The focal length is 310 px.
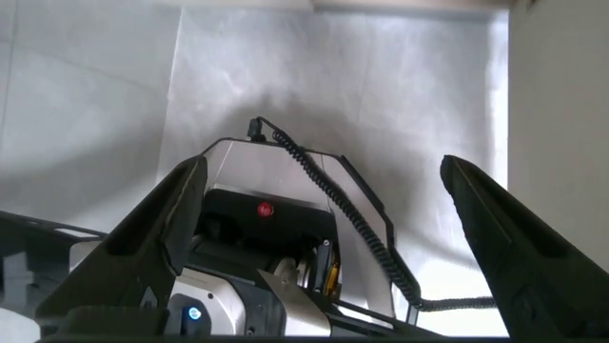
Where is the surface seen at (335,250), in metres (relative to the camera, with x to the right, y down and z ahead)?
(0.057, 0.139, 0.547)

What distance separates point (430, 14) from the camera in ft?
2.279

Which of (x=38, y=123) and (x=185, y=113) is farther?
(x=185, y=113)

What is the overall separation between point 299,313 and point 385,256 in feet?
0.740

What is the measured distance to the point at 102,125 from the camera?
739 millimetres

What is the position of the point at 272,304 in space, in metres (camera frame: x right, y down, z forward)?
(-0.034, 0.148, 0.345)

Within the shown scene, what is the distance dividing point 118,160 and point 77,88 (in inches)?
7.95

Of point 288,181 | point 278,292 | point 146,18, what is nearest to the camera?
point 278,292

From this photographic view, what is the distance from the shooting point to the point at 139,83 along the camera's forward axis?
809mm

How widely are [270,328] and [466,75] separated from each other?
0.668 meters

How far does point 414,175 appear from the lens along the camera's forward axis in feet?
2.386

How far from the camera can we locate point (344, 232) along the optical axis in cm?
53.6

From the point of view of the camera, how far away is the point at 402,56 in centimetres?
74.0

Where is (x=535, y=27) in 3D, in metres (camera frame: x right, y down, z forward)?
(0.365, -0.226, 0.483)

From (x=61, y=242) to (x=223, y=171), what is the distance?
26.8 cm

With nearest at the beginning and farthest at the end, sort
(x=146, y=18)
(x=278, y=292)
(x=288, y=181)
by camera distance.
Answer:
1. (x=278, y=292)
2. (x=288, y=181)
3. (x=146, y=18)

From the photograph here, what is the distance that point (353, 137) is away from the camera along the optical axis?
0.765 metres

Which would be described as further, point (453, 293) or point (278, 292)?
point (453, 293)

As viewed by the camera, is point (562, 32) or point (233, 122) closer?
point (562, 32)

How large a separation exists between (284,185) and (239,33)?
507mm

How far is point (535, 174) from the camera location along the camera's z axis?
47.0 centimetres

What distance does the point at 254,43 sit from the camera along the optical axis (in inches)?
32.79

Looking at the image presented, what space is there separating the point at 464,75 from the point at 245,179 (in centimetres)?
54.3
